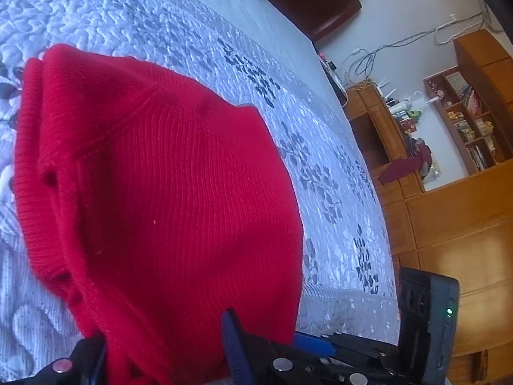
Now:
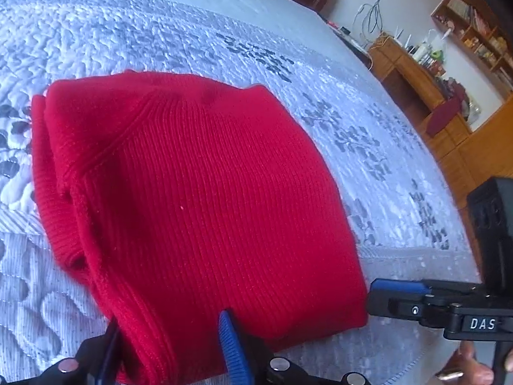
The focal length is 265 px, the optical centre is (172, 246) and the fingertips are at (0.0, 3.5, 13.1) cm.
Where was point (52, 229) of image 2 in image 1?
[31, 232]
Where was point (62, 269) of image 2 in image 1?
[38, 279]
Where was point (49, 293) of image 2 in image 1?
[22, 306]
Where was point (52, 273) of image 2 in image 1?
[27, 284]
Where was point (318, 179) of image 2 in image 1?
[286, 217]
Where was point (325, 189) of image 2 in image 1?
[291, 229]
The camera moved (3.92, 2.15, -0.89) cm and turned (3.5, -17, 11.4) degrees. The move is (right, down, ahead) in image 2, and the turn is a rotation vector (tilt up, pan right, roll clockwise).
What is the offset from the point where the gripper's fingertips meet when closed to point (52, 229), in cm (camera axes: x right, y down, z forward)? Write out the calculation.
Match in image 1: (31, 232)
Lens distortion: significant, but it mostly cancels in the depth
Without the rotation = (31, 232) rotated by (-3.5, 17, -11.4) degrees = (121, 267)
Disparity in x = 121 − 52 = 69 px
Pixels from centre = 121 − 172 = -51 px
Depth = (focal length × move right − pixels from centre × move ahead) / disparity = (265 × 3.92 − (-51) × (-0.89)) / 69 = (1038.8 − 45.39) / 69 = 993.41 / 69 = 14.4 cm
Right of the camera ≈ -7.1 cm
Down from the camera ≈ -1.0 cm
From the fingertips = (right, down, depth) − fingertips = (-7.1, -1.0, 14.4) − (0.0, 3.5, 13.1) = (-7.1, -4.5, 1.3) cm
Between the fingers? no
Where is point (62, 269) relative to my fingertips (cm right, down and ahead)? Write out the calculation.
Match in image 1: (38, 279)
Lens distortion: significant, but it mostly cancels in the depth
Without the rotation = (38, 279) rotated by (-3.5, 17, -11.4) degrees = (134, 308)
Disparity in x = 134 − 62 = 72 px
Pixels from centre = 134 − 172 = -38 px
Depth = (focal length × move right − pixels from centre × move ahead) / disparity = (265 × 3.92 − (-38) × (-0.89)) / 72 = (1038.8 − 33.82) / 72 = 1004.98 / 72 = 14.0 cm
Right of the camera ≈ -6.2 cm
Down from the camera ≈ 1.3 cm
From the fingertips = (right, down, depth) − fingertips = (-6.2, 1.3, 14.0) − (0.0, 3.5, 13.1) = (-6.2, -2.2, 0.9) cm
Between the fingers? no
